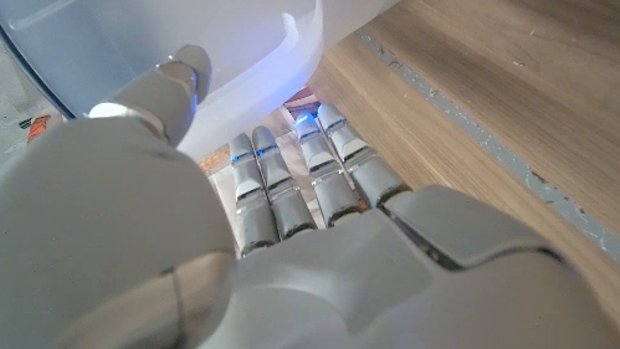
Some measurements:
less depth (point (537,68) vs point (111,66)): point (111,66)
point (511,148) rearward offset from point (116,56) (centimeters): 10
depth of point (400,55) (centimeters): 30
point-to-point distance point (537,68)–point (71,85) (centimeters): 28
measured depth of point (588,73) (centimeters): 16
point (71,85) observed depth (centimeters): 14
